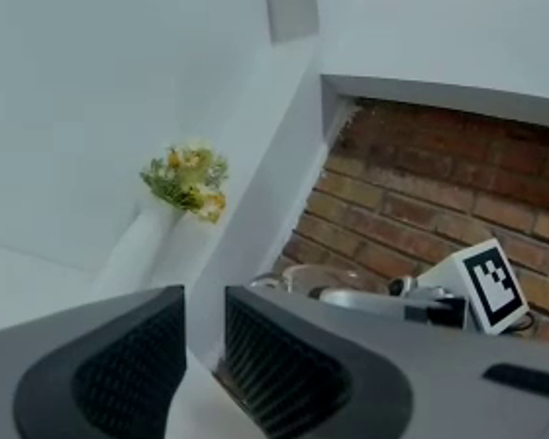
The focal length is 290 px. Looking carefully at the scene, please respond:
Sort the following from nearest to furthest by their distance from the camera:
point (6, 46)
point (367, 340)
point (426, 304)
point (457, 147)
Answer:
point (367, 340)
point (426, 304)
point (6, 46)
point (457, 147)

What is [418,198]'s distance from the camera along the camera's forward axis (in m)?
0.620

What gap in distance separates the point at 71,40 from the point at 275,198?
1.749 ft

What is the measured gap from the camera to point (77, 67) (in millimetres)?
384

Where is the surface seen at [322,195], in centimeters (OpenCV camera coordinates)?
(11.8, -5.8, 73.7)

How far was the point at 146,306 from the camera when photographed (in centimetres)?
9.6

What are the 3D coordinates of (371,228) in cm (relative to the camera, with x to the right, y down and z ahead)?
(21.1, 2.3, 65.7)

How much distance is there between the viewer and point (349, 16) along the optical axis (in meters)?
0.649

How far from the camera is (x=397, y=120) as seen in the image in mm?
684

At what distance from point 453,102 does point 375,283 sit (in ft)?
1.297

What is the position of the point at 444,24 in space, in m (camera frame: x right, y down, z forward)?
(0.379, -0.383, 0.515)

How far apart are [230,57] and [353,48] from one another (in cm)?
29.5

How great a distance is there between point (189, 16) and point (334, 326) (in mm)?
630

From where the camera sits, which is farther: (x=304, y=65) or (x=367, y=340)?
(x=304, y=65)

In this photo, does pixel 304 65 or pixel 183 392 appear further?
pixel 304 65

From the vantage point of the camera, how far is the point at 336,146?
29.70 inches

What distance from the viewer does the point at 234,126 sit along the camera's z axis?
0.662 metres

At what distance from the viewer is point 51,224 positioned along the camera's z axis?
1.519 ft

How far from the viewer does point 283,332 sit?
90 mm

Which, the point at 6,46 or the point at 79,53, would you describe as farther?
the point at 79,53

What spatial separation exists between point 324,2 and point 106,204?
0.664 meters

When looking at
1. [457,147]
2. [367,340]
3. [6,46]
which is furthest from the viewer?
[457,147]

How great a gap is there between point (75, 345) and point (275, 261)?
69.0 cm
